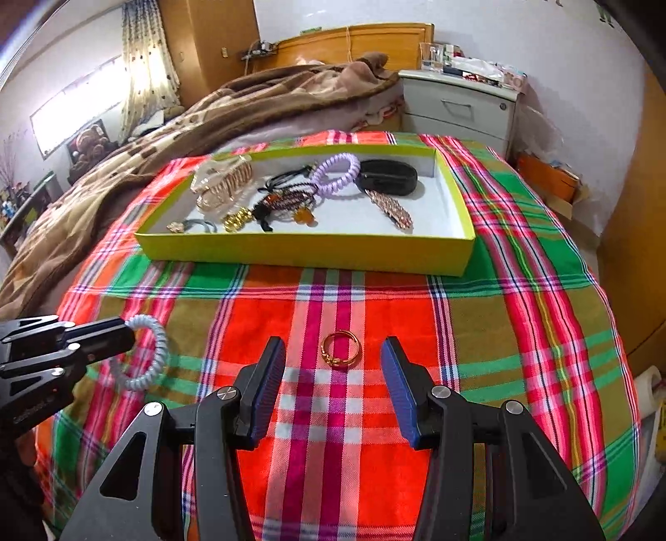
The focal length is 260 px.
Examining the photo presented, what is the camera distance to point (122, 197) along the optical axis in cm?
39.5

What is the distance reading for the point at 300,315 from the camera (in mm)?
153

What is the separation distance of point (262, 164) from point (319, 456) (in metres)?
0.288

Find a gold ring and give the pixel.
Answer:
(340,348)

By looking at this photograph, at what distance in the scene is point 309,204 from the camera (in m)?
0.219

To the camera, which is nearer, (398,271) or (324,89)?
(398,271)

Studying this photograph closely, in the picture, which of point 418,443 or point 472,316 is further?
point 472,316

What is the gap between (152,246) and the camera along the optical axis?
0.188m

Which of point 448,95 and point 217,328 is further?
point 448,95

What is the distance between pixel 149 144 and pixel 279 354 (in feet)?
3.786

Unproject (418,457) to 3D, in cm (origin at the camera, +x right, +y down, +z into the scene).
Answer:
(4.1, 8.4, 9.4)

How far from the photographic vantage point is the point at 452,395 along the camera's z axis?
73 mm

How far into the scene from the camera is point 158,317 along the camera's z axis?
0.162 metres

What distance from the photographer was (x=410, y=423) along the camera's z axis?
0.070 metres

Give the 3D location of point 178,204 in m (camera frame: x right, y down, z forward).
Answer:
(-0.171, -0.085, 0.242)

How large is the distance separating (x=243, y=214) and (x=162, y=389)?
160mm

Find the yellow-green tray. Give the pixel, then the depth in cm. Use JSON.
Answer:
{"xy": [308, 254], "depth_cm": 16.3}

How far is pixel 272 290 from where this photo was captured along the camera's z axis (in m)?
0.168

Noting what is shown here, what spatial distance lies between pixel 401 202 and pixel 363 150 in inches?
3.10
